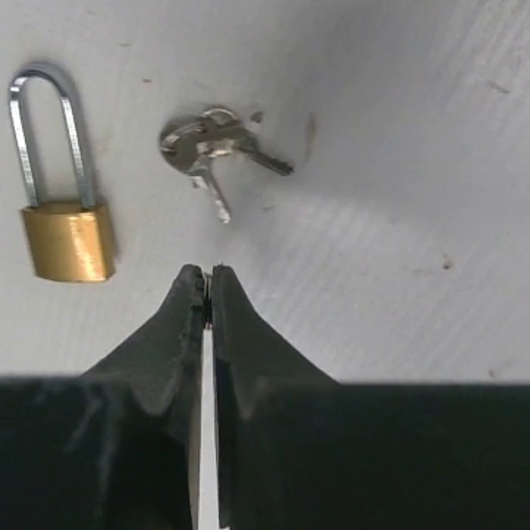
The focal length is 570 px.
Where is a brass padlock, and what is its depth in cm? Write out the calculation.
Position in the image: (71, 241)
Edge pixels: (35, 64), (78, 280)
Apparent size = sqrt((78 - 35)^2 + (280 - 64)^2) = 220 px
Real size: about 7.3 cm
Depth = focal length * real size / apparent size = 570 * 7.3 / 220 = 18.9 cm
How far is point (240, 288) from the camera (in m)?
0.123
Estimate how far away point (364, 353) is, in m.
0.194
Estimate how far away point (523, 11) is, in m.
0.138
